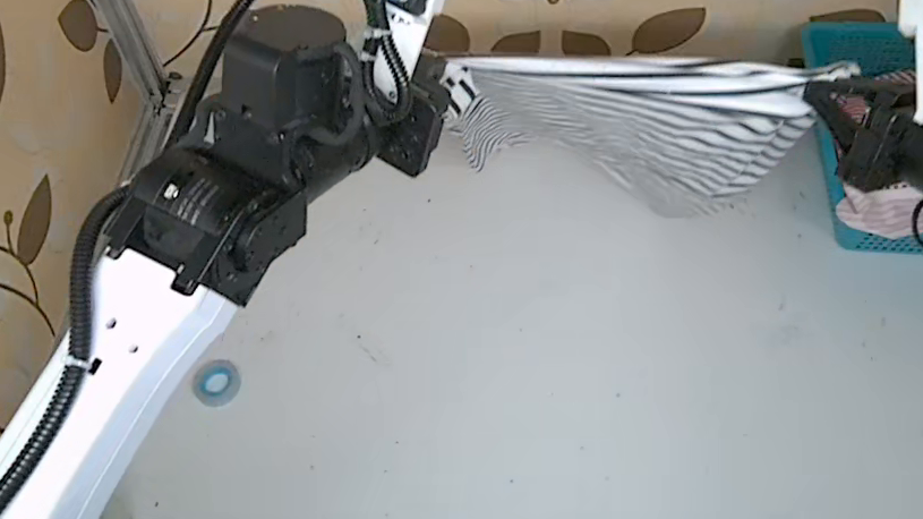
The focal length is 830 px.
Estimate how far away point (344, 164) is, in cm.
52.5
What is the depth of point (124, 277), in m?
0.437
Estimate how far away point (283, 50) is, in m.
0.446
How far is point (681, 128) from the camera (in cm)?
72.9
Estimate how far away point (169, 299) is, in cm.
42.5
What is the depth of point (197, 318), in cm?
42.9
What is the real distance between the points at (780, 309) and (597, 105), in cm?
43.8
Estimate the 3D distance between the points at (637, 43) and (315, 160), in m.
0.801
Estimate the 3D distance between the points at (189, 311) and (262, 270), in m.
0.046
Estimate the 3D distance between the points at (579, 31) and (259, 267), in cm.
82.2
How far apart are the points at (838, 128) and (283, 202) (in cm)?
42.4
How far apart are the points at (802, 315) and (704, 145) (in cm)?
36.0
